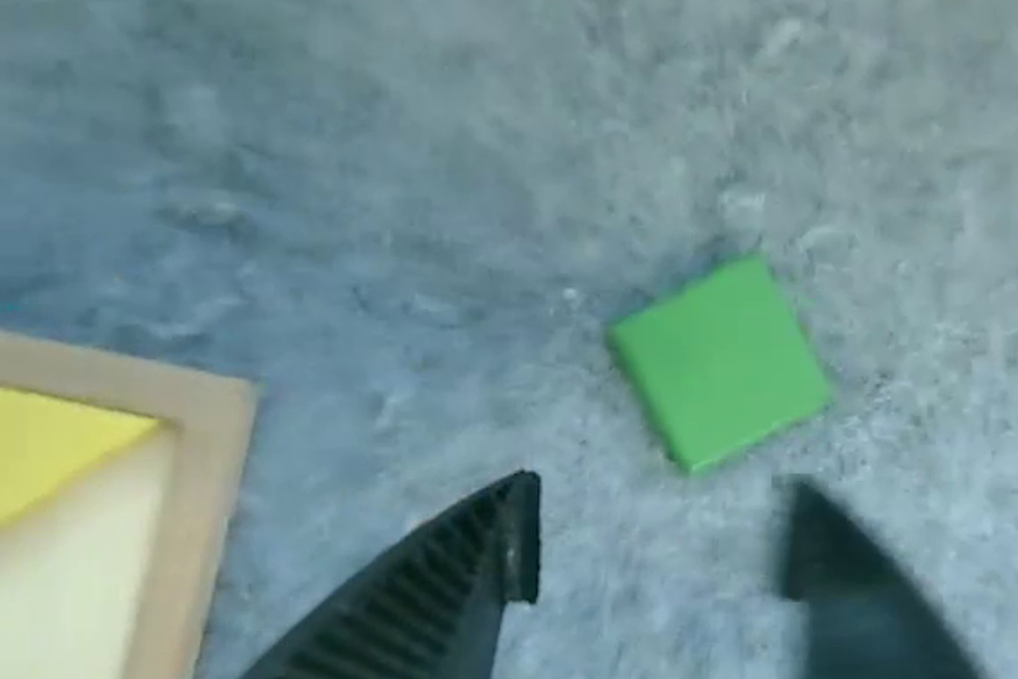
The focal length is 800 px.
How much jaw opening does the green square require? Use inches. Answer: 1.5
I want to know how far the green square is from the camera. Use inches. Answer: 6.6
